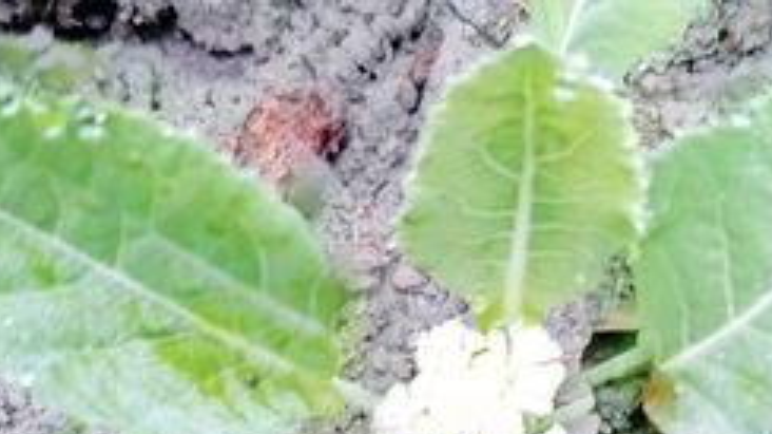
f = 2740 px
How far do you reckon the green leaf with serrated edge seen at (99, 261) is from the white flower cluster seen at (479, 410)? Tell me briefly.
2.9 inches

